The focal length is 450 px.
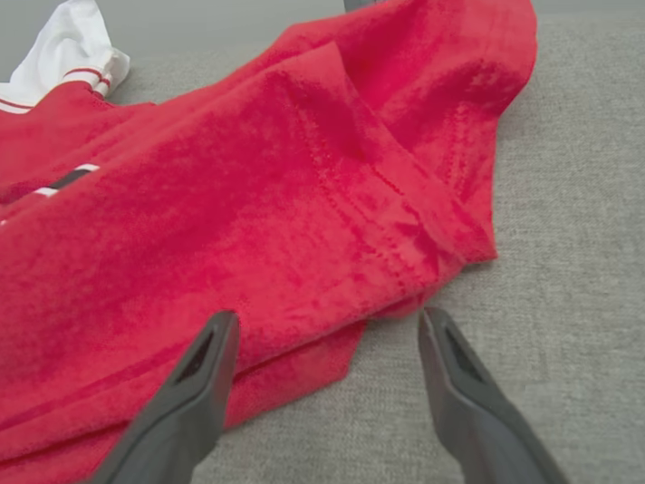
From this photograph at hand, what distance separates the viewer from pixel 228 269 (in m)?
0.128

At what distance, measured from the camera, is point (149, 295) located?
4.99 inches

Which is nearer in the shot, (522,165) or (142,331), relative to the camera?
(142,331)

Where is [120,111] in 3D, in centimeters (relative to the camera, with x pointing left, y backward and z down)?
(9.2, -20.3, -6.0)

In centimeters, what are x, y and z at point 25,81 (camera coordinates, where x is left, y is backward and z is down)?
(18.5, -27.5, -10.1)

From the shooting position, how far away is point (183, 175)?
0.123m

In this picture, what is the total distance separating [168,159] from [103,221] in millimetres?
24

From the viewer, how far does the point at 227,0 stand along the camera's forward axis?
20.88 inches

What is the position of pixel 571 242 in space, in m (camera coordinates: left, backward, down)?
(-0.075, -0.134, 0.000)

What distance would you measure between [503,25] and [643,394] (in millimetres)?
123

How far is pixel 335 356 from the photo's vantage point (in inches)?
4.61

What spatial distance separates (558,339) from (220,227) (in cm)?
9.6

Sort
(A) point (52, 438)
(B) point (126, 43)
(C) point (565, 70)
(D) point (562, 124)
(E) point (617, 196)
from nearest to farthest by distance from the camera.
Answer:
(A) point (52, 438) → (E) point (617, 196) → (D) point (562, 124) → (C) point (565, 70) → (B) point (126, 43)

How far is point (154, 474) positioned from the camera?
0.208 ft

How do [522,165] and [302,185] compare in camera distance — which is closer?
[302,185]

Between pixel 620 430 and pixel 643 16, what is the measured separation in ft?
0.772

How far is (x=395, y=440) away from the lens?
0.104 meters

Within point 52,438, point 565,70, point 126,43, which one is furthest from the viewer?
point 126,43

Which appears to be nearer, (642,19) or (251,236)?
(251,236)

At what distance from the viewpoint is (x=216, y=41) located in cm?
57.3

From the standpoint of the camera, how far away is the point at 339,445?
0.347ft

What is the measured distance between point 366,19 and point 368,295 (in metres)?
0.099
